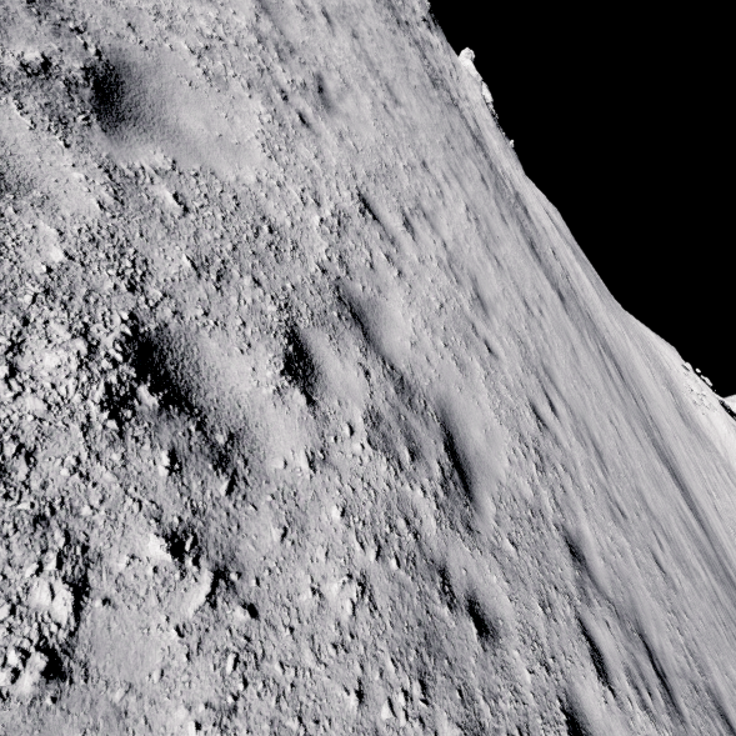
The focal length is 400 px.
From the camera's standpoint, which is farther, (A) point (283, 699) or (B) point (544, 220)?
(B) point (544, 220)

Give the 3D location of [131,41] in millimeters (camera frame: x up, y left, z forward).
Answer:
(2783, 2013, 3472)

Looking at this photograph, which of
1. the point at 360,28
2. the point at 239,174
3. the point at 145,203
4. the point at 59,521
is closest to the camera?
the point at 59,521

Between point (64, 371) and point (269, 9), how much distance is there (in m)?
7.25

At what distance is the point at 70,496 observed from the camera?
60.7 inches

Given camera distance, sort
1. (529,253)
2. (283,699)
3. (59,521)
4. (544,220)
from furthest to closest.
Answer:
(544,220), (529,253), (283,699), (59,521)

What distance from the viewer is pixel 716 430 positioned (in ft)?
127

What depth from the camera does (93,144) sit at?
8.45ft

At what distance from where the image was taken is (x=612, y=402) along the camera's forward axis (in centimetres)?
1224

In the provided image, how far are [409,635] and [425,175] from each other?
8.30m

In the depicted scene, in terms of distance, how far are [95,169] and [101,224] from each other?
0.46 meters

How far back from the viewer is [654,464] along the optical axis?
12728 mm

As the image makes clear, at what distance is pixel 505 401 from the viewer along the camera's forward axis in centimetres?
568

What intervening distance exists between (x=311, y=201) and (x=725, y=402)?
69.8 m

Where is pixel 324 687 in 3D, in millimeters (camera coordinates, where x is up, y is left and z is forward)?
(-1501, 203, 1855)

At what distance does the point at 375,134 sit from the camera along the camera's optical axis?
23.9 feet

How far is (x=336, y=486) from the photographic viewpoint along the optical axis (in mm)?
2573

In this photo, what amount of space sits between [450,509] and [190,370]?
2.37 meters

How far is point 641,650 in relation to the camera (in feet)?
15.9

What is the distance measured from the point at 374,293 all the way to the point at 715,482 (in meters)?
35.9

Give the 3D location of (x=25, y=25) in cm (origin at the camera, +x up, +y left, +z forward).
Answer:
(226, 226, 269)

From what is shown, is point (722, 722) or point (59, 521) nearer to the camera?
point (59, 521)

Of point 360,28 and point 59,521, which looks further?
point 360,28
